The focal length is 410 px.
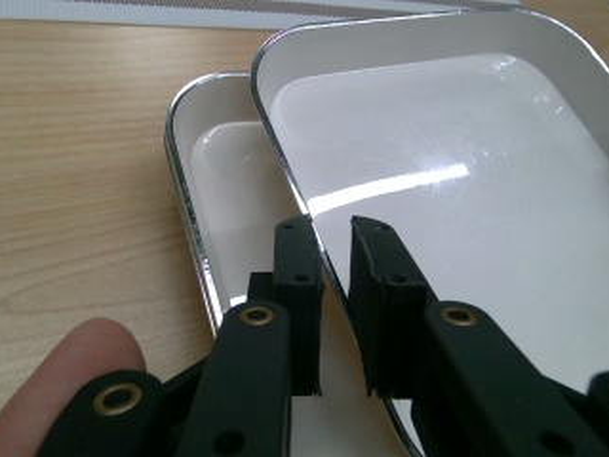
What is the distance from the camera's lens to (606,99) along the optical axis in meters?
0.17

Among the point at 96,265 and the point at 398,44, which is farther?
the point at 398,44

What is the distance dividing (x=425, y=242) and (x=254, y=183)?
64 mm

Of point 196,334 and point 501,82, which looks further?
point 501,82

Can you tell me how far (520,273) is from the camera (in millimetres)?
149

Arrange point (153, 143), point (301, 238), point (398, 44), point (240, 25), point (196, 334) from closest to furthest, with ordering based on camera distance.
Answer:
1. point (301, 238)
2. point (196, 334)
3. point (153, 143)
4. point (398, 44)
5. point (240, 25)

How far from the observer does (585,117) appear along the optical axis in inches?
7.02

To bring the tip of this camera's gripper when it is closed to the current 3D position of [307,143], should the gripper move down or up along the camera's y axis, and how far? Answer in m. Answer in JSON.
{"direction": "up", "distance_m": 0.040}

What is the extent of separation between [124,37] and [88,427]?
0.17m

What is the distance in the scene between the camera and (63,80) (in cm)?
15.1

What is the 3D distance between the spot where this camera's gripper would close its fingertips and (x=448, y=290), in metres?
0.05

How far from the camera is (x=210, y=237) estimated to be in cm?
12.6

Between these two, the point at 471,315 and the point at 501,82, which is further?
the point at 501,82

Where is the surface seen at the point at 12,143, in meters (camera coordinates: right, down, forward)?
(-0.095, -0.028, 0.132)

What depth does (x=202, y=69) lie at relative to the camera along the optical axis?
0.18 metres

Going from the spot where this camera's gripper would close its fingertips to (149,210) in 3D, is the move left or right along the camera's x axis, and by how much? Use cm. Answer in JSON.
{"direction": "left", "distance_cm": 5.8}

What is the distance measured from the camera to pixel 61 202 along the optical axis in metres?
0.13

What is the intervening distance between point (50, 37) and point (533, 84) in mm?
207

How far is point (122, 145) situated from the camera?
0.14 meters

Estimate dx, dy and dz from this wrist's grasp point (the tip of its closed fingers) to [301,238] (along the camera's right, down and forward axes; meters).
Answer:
(-0.008, -0.005, -0.023)

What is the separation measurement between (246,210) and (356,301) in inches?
2.39

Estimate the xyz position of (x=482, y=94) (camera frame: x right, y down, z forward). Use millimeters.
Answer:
(80, -60, 187)

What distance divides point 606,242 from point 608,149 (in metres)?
0.04

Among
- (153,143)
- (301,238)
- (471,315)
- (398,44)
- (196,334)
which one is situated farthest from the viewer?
(398,44)

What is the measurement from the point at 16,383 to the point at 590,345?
0.17 m

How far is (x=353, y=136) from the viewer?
0.541 feet

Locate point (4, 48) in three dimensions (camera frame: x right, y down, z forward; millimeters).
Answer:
(-112, -67, 151)
